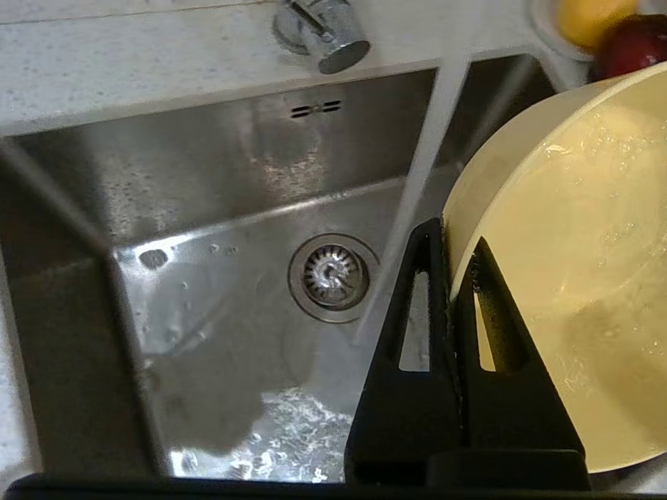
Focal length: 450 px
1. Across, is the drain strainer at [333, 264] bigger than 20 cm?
Nope.
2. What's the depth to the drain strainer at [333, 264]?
The camera sees the drain strainer at [333, 264] at a depth of 57.2 cm.
